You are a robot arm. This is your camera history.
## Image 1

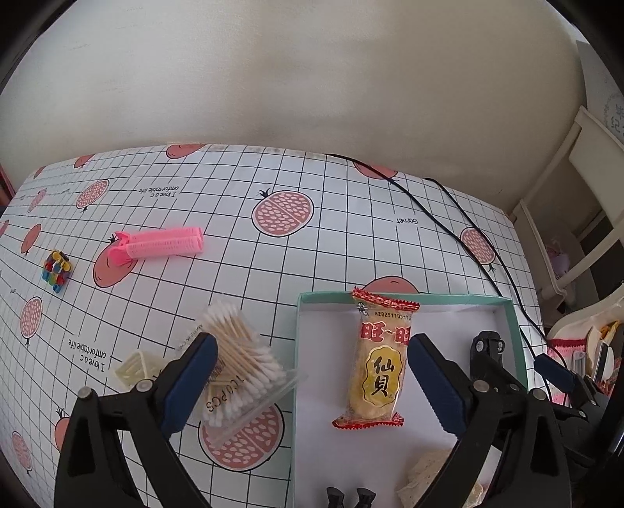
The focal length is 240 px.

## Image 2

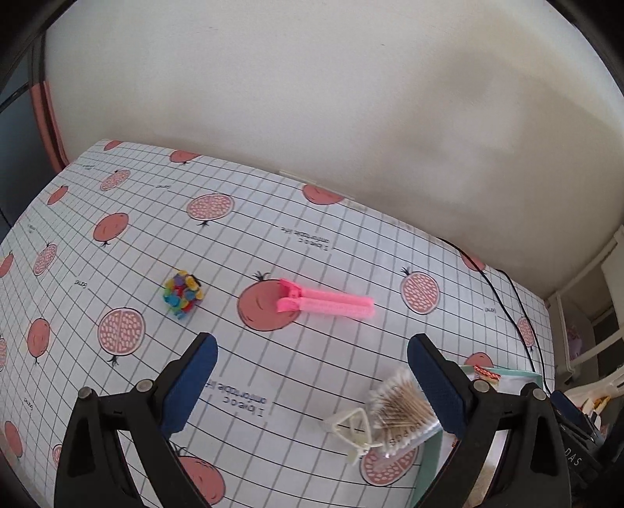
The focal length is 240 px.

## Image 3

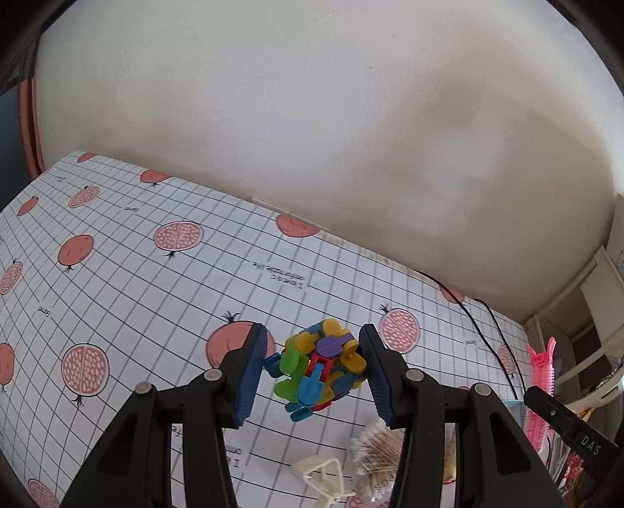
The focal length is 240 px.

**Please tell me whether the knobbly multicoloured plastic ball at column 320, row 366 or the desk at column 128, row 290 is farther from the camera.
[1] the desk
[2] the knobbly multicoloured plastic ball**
[1] the desk

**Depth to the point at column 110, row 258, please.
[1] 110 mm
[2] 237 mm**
[2] 237 mm

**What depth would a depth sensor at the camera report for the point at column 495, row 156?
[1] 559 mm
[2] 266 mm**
[2] 266 mm

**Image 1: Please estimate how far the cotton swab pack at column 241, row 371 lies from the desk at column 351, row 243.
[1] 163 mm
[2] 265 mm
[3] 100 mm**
[1] 163 mm

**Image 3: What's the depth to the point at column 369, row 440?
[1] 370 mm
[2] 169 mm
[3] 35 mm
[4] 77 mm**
[2] 169 mm

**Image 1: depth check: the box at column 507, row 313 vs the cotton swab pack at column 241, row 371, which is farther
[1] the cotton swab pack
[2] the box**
[2] the box

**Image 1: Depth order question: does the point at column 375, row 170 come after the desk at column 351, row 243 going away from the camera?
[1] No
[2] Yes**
[2] Yes

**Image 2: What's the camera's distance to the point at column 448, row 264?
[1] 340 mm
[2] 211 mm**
[1] 340 mm

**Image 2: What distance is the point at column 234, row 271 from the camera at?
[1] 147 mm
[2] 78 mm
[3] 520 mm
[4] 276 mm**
[4] 276 mm

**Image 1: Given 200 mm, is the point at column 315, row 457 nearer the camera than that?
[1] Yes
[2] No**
[1] Yes

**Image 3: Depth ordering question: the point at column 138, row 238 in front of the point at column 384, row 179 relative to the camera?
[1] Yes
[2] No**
[1] Yes

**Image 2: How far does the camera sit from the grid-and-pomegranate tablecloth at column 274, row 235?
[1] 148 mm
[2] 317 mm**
[2] 317 mm

